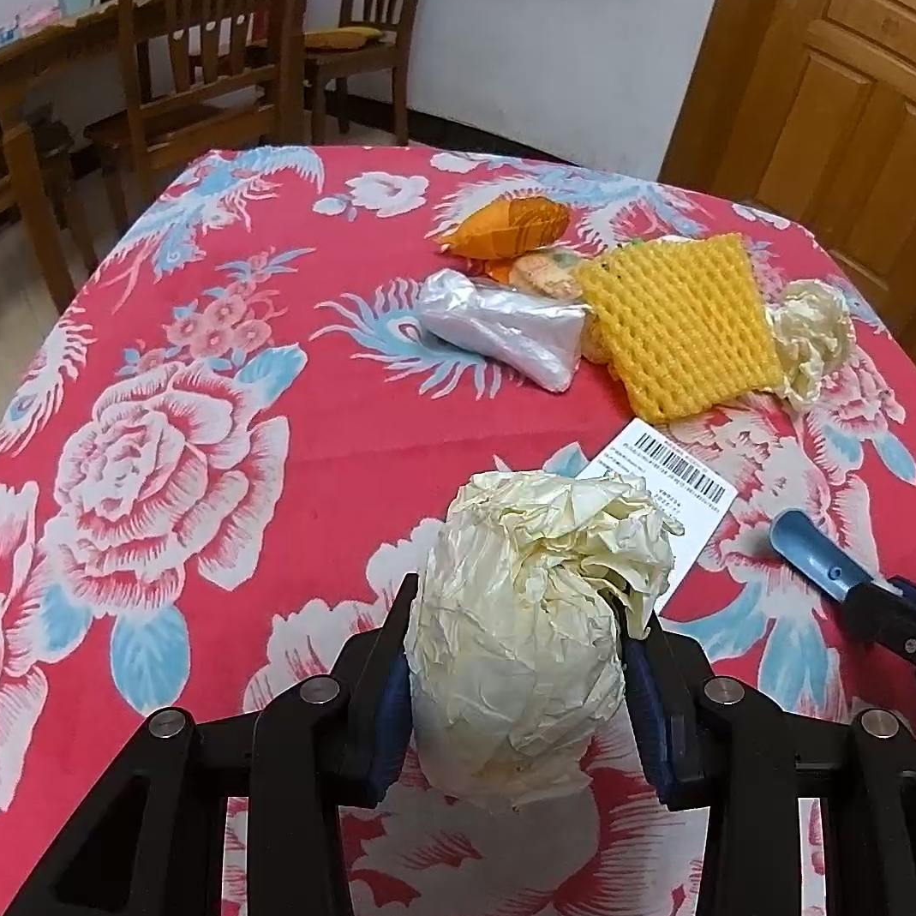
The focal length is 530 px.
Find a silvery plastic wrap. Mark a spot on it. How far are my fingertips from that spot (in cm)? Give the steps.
Where the fingertips would meet: pixel (527, 590), depth ~ 13.1 cm
Silvery plastic wrap: pixel (528, 332), depth ~ 21.5 cm
Forward = object depth - fingertip depth = 21.5 - 13.1 = 8.4 cm
Right of the fingertips ~ 0.0 cm
Down from the fingertips ~ -8.5 cm
Distance = sqrt(forward**2 + right**2 + down**2) = sqrt(8.4**2 + 0.0**2 + (-8.5)**2) = 12.0 cm
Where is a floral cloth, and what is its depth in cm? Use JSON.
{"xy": [223, 463], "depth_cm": 17.7}
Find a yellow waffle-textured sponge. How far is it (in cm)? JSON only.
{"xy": [679, 308], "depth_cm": 21.7}
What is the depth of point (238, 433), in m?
0.19
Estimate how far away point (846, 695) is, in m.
0.16
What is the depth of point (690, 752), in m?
0.07
